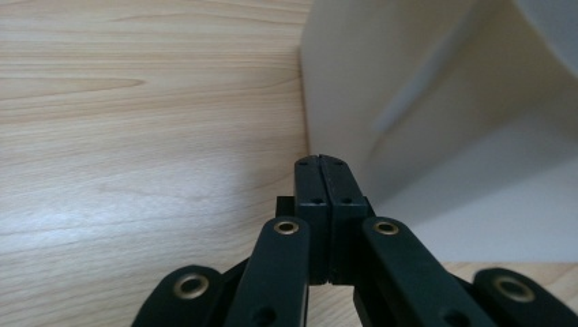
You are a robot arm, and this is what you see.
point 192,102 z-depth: 16.1 cm
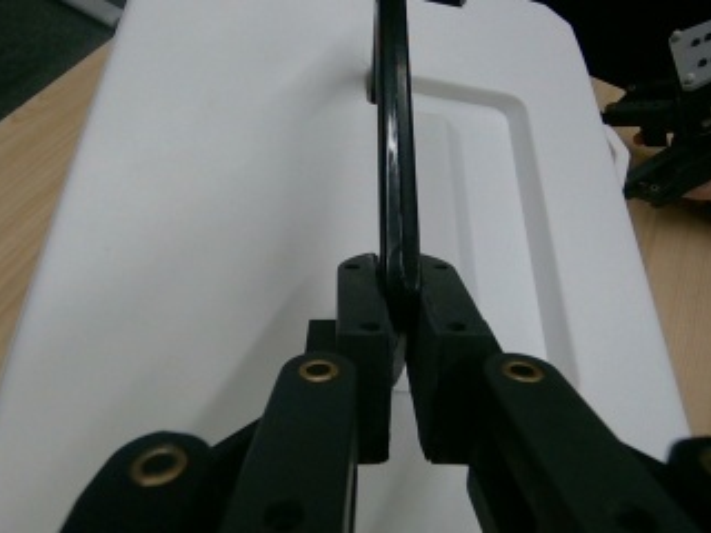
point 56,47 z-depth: 131.4 cm
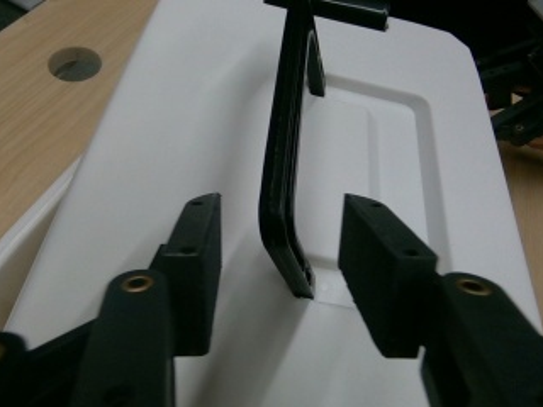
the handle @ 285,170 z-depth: 8.4 cm
